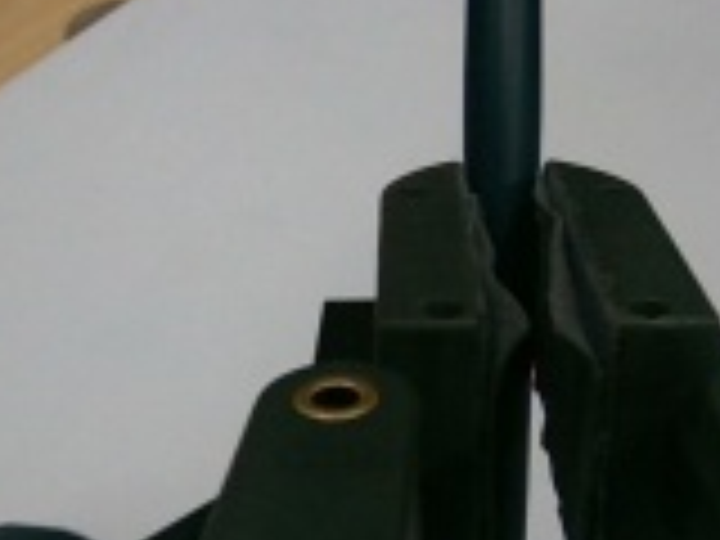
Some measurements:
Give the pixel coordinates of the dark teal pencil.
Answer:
column 501, row 87
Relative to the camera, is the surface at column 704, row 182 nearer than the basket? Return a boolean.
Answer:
No basket in view, so I can't say.
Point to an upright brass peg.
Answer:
I don't see the upright brass peg anywhere in the frame.
